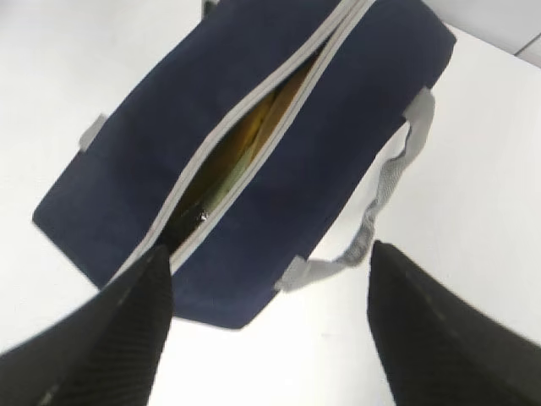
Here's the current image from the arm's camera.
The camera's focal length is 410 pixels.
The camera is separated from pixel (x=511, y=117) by 42.7 cm.
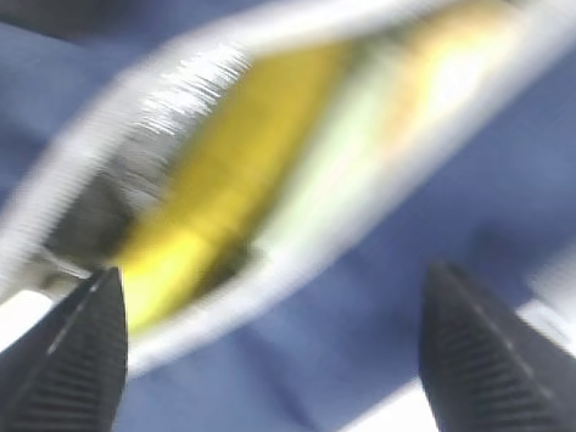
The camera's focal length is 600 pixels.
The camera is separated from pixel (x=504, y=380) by 8.4 cm.
